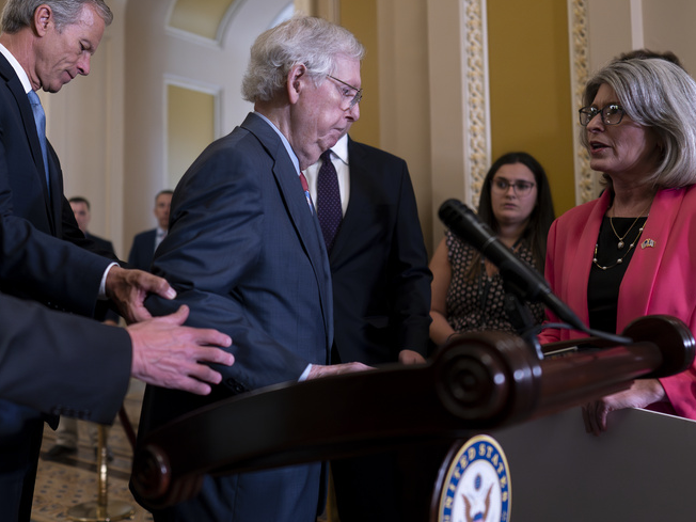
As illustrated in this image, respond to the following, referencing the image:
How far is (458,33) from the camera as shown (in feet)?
12.5

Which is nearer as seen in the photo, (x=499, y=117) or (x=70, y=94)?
(x=499, y=117)

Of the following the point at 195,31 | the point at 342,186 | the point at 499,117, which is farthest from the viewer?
the point at 195,31

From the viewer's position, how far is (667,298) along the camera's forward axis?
182cm

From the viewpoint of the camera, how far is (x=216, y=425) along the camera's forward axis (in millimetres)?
1041

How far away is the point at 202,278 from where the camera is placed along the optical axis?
1.43 meters

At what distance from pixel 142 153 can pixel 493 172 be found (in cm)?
569

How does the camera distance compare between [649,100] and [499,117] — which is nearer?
[649,100]

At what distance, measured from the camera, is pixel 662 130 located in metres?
1.95

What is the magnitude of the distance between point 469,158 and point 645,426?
248 centimetres

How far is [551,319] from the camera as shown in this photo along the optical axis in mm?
2630

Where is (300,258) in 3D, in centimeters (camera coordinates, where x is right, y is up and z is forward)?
(-10, 0, 165)

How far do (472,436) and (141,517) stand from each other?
11.9 feet

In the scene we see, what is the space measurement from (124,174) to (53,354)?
24.8 feet

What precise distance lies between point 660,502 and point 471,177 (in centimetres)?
253

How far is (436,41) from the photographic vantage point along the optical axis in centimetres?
389

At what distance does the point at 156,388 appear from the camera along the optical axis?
1619 mm

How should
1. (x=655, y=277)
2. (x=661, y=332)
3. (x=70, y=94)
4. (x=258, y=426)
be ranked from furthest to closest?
1. (x=70, y=94)
2. (x=655, y=277)
3. (x=661, y=332)
4. (x=258, y=426)

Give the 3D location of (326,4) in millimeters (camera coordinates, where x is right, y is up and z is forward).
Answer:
(-131, 1531, 4763)

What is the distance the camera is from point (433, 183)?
3901mm

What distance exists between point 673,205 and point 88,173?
702cm

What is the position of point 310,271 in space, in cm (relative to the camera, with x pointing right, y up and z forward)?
(-8, -2, 166)

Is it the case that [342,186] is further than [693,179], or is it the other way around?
[342,186]
